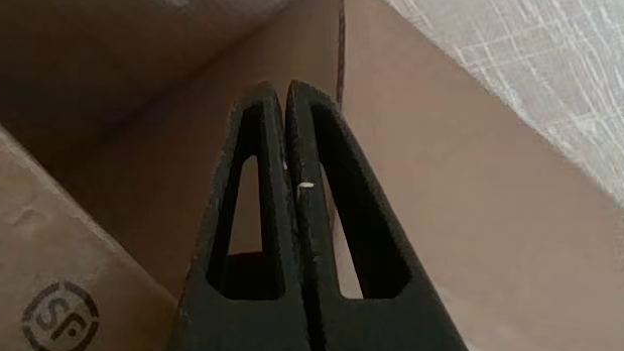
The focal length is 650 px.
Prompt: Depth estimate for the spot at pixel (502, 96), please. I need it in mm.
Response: 230 mm

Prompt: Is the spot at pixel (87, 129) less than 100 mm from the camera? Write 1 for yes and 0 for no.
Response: 0

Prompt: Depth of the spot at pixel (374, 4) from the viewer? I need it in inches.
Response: 7.6 in

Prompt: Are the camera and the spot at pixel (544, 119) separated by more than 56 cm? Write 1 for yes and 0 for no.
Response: 0

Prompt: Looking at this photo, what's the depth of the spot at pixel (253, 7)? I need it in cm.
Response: 20.3 cm

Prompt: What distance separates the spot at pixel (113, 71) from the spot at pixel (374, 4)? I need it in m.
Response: 0.102 m

